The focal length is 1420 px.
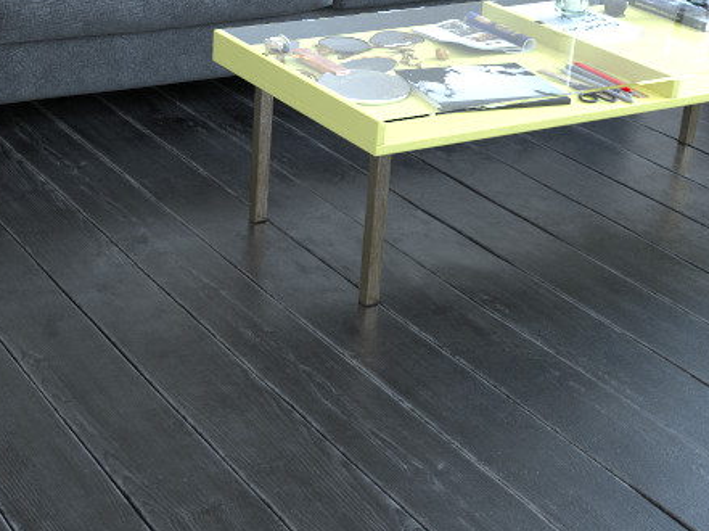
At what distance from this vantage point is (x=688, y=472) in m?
2.23

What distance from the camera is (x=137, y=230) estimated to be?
9.52 ft

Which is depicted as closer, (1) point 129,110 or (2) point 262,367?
(2) point 262,367

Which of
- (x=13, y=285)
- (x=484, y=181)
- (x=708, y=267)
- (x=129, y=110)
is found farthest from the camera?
(x=129, y=110)

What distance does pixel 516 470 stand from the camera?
7.21ft

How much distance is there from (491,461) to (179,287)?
757mm

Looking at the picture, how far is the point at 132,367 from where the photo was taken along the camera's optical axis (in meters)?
2.39

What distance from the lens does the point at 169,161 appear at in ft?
10.7

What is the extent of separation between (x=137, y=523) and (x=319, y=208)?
121 cm

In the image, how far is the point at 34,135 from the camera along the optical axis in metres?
3.36

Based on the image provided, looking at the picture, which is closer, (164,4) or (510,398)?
(510,398)

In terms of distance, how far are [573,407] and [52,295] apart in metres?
0.97

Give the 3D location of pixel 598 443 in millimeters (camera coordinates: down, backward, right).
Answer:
(280, -2287, 385)

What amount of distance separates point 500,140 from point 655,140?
1.33ft

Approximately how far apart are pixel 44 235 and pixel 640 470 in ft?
4.23

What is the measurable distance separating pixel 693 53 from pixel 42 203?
8.35m

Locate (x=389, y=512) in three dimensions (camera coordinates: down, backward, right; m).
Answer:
(0.36, -2.07, 0.05)

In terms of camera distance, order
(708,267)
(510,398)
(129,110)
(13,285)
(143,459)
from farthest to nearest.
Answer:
(129,110)
(708,267)
(13,285)
(510,398)
(143,459)

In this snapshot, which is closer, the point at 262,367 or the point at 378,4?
the point at 262,367

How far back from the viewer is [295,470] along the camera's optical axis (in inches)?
84.5

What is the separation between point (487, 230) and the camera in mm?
3037

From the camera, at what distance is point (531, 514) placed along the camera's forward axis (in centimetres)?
210

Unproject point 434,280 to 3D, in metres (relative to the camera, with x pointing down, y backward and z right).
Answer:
(0.03, -2.79, 0.16)
